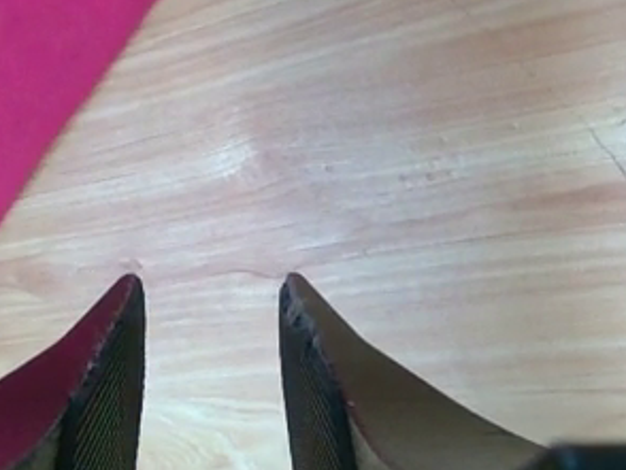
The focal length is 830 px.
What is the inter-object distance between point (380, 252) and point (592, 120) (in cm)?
8.0

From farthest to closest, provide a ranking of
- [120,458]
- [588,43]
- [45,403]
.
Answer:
[588,43] → [120,458] → [45,403]

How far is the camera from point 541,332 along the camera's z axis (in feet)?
0.922

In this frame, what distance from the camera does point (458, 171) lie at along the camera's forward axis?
0.269 metres

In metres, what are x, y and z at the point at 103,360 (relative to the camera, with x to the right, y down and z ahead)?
(-0.026, 0.015, 0.100)

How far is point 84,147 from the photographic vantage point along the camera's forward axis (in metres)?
0.310

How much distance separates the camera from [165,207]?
0.308 m

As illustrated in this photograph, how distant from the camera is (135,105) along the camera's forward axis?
297 millimetres

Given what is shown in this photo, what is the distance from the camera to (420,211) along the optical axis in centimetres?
27.9

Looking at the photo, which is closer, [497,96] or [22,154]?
[497,96]

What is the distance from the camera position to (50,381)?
9.2 cm

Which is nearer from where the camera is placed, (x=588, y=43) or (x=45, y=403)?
(x=45, y=403)

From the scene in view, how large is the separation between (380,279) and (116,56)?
12.4 centimetres

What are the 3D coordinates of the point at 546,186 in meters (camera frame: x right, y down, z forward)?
(0.071, -0.016, 0.263)

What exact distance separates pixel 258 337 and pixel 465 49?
13.1cm

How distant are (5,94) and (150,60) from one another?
0.214 ft

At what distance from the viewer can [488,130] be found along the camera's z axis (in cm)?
26.2

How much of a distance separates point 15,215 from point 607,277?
0.224m

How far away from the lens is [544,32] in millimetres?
247

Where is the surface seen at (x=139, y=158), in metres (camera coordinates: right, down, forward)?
(-0.065, -0.029, 0.304)

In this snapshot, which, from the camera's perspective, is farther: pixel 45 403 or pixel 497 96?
pixel 497 96

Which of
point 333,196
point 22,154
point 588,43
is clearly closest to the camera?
point 588,43

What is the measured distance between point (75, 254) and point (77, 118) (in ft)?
0.190
